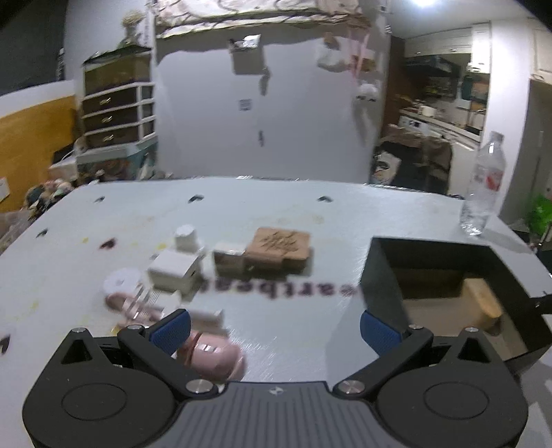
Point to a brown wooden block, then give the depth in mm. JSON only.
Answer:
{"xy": [279, 246], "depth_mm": 329}

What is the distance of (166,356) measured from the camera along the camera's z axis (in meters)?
0.07

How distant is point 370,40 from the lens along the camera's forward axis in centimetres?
84.5

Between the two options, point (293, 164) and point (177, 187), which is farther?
point (293, 164)

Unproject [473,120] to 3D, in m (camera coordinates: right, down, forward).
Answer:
(1.936, -1.279, 1.716)

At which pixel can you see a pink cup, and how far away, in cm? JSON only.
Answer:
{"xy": [214, 357], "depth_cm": 19.9}

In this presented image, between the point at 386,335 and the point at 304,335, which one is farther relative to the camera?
the point at 304,335

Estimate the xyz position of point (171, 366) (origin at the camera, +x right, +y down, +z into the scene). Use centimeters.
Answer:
(-3.2, 3.5, 6.8)

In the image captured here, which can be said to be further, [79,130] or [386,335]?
[79,130]

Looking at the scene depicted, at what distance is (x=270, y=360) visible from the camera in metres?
0.22

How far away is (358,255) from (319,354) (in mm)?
175

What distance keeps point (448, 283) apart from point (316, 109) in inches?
42.19

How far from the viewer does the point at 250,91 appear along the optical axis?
3.430 ft

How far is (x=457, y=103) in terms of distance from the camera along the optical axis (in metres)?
2.01

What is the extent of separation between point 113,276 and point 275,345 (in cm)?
21.0

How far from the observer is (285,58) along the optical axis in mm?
943

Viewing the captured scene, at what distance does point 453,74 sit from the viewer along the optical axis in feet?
6.12

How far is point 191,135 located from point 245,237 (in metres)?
1.04

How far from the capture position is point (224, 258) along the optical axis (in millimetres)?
304
